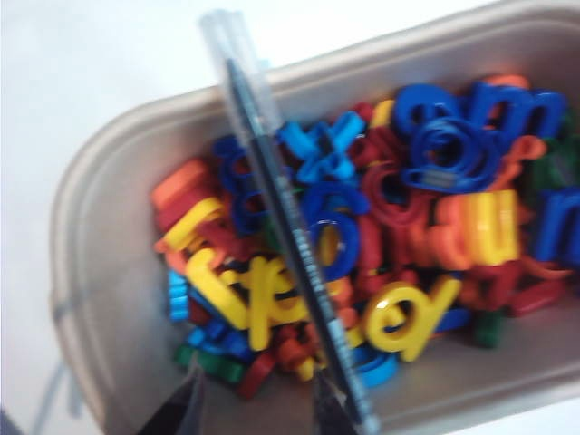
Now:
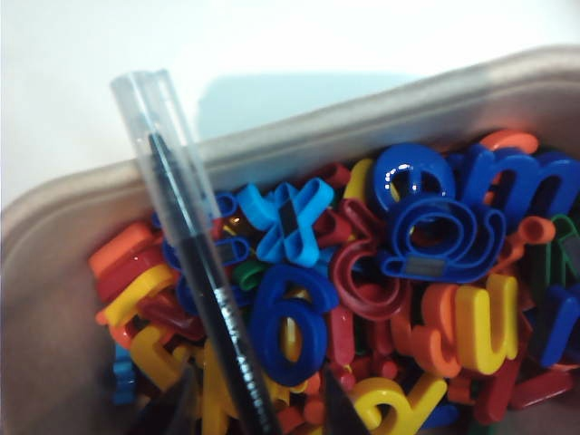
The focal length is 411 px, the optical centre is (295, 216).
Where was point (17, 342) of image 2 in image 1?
[98, 249]
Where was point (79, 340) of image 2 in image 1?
[141, 261]
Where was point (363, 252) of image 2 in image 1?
[388, 171]
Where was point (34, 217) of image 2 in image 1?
[123, 136]
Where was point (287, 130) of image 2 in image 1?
[330, 60]
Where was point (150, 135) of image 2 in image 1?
[229, 59]
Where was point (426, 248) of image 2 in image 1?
[440, 164]
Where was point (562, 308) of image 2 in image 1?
[552, 207]
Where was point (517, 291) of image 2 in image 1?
[514, 200]
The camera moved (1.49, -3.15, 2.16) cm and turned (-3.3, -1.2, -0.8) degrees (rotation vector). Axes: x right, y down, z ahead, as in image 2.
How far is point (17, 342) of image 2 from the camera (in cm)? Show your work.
In image 1: (98, 249)
Lens distortion: small
Without the rotation = (98, 249) rotated by (3.3, 1.2, 0.8) degrees = (109, 222)
Disparity in y = 222 - 342 = -120 px
Pixels from centre = 222 - 216 = 6 px
Depth = (focal length · move down - pixels from centre · move ahead) / disparity = (411 · (-3.15) - 6 · 2.16) / (-120) = (-1294.65 - 12.96) / (-120) = -1307.61 / (-120) = 10.9 cm
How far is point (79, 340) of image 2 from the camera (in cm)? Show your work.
In image 1: (141, 261)
Lens distortion: small
Without the rotation = (141, 261) rotated by (3.3, 1.2, 0.8) degrees = (151, 235)
Disparity in y = 235 - 340 = -105 px
Pixels from centre = 235 - 216 = 19 px
Depth = (focal length · move down - pixels from centre · move ahead) / disparity = (411 · (-3.15) - 19 · 2.16) / (-105) = (-1294.65 - 41.04) / (-105) = -1335.69 / (-105) = 12.7 cm
